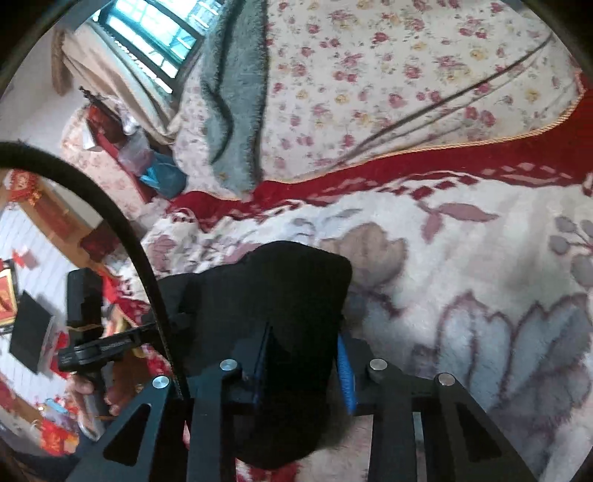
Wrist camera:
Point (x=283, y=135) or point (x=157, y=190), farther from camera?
point (x=157, y=190)
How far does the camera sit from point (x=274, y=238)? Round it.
~32 centimetres
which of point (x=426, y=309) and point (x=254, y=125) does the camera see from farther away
point (x=254, y=125)
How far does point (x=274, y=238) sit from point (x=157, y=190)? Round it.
~114 centimetres
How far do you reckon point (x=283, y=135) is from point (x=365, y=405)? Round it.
~52 centimetres
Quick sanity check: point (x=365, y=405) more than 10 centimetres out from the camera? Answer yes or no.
no
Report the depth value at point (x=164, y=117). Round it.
~84 centimetres
